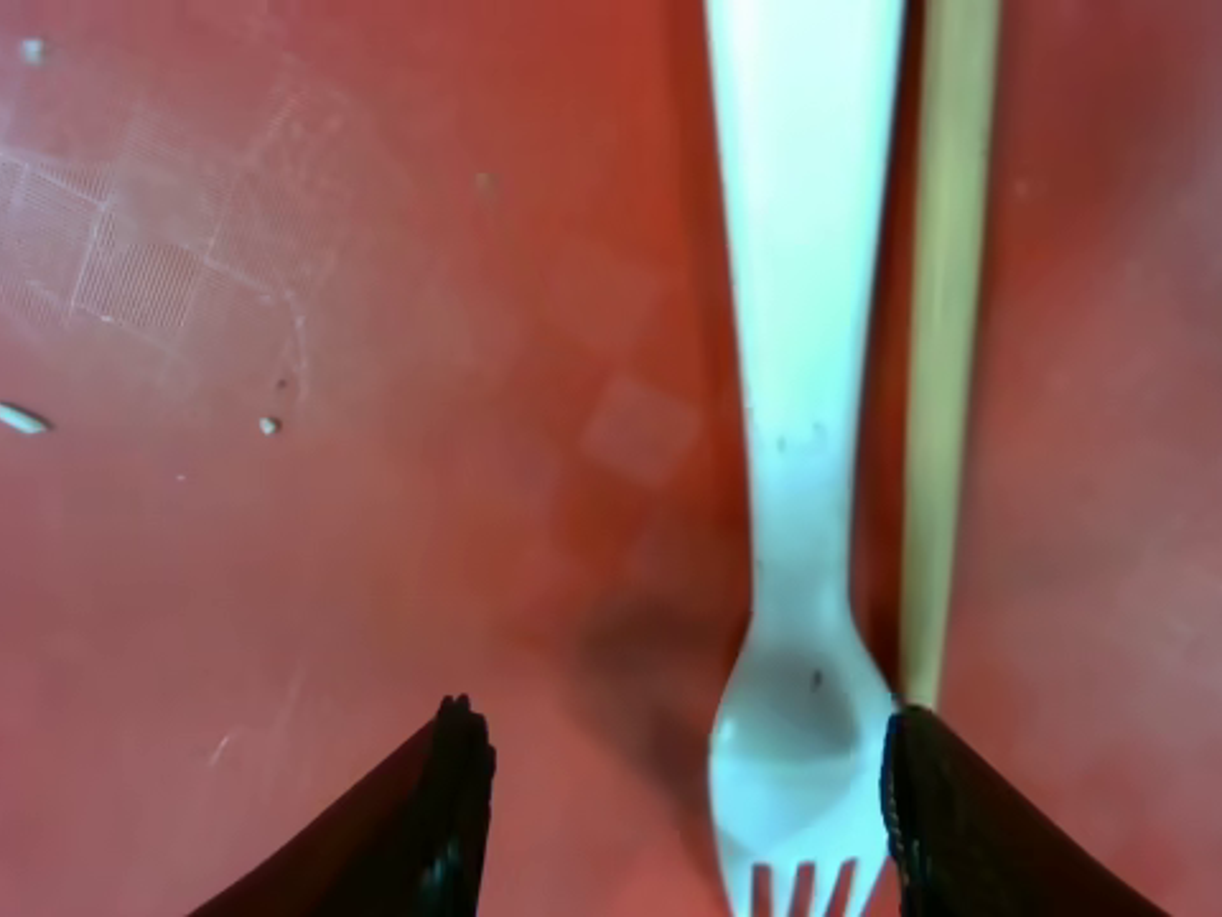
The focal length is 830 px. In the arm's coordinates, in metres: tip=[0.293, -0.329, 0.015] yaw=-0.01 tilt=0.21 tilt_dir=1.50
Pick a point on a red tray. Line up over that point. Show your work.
Red tray: at (255, 459)
Spot straight below the gripper: (680, 665)
Error right in the picture ≈ -0.055 m
Error up in the picture ≈ 0.029 m
Picture right, in the arm's axes = (cos(yaw), sin(yaw)) = (cos(-0.01), sin(-0.01)) = (1.000, -0.010)
Picture up, in the arm's axes = (-sin(yaw), cos(yaw)) = (0.010, 1.000)
Move = error right * picture right + error up * picture up = -0.055 * (1.000, -0.010) + 0.029 * (0.010, 1.000) = (-0.055, 0.030) m
New position = tip + move = (0.293, -0.329) + (-0.055, 0.030) = (0.238, -0.299) m
Length of the move = sqrt((-0.055)^2 + 0.030^2) = 0.063 m
Lined up before moving (within 0.02 m)? 0.063 >= 0.02, so no
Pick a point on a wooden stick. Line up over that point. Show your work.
Wooden stick: at (948, 383)
Spot straight below the gripper: (680, 665)
Error right in the picture ≈ 0.033 m
Error up in the picture ≈ 0.040 m
Picture right, in the arm's axes = (cos(yaw), sin(yaw)) = (cos(-0.01), sin(-0.01)) = (1.000, -0.010)
Picture up, in the arm's axes = (-sin(yaw), cos(yaw)) = (0.010, 1.000)
Move = error right * picture right + error up * picture up = 0.033 * (1.000, -0.010) + 0.040 * (0.010, 1.000) = (0.033, 0.040) m
New position = tip + move = (0.293, -0.329) + (0.033, 0.040) = (0.326, -0.289) m
Length of the move = sqrt(0.033^2 + 0.040^2) = 0.052 m
Lined up before moving (within 0.02 m)? 0.052 >= 0.02, so no
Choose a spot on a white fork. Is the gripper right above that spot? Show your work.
White fork: at (803, 383)
Spot straight below the gripper: (680, 665)
Error right in the picture ≈ 0.014 m
Error up in the picture ≈ 0.041 m
Picture right, in the arm's axes = (cos(yaw), sin(yaw)) = (cos(-0.01), sin(-0.01)) = (1.000, -0.010)
Picture up, in the arm's axes = (-sin(yaw), cos(yaw)) = (0.010, 1.000)
Move = error right * picture right + error up * picture up = 0.014 * (1.000, -0.010) + 0.041 * (0.010, 1.000) = (0.014, 0.041) m
New position = tip + move = (0.293, -0.329) + (0.014, 0.041) = (0.307, -0.288) m
Length of the move = sqrt(0.014^2 + 0.041^2) = 0.043 m
Lined up (within 0.02 m)? 0.043 >= 0.02, so no
